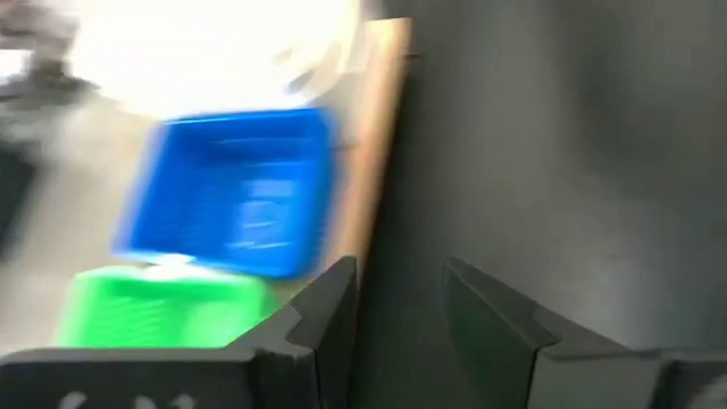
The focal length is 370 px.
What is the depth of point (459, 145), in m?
0.329
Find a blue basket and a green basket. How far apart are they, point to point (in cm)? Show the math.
Blue basket: pixel (231, 211), depth ≈ 32.0 cm
Green basket: pixel (132, 308), depth ≈ 28.7 cm
Offset across the image ≈ 10.1 cm
Depth offset = 32.0 − 28.7 = 3.3 cm
Distance = √(offset across the image² + depth offset²) = √(10.1² + 3.3²) = 10.6 cm
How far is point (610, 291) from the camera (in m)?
0.257
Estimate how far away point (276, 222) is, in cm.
30.6
